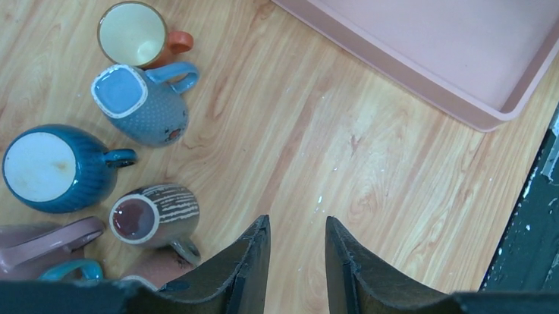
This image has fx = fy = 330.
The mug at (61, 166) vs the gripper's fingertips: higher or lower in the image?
higher
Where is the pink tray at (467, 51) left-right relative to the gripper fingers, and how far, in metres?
0.191 to the right
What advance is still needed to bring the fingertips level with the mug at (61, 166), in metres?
0.115
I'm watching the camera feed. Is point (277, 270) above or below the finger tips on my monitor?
below
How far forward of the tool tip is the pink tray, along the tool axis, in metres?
0.271
